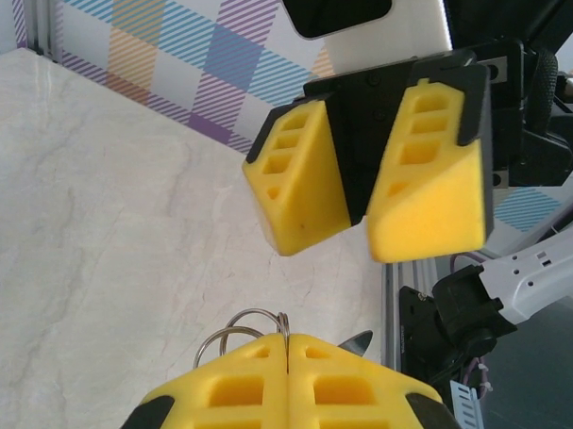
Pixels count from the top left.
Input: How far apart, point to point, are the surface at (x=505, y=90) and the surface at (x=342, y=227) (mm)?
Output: 83 millimeters
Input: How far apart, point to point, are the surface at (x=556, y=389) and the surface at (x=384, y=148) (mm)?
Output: 629 millimeters
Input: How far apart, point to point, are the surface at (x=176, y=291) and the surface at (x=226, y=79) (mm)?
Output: 410 millimeters
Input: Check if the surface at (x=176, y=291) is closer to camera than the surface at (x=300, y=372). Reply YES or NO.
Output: NO
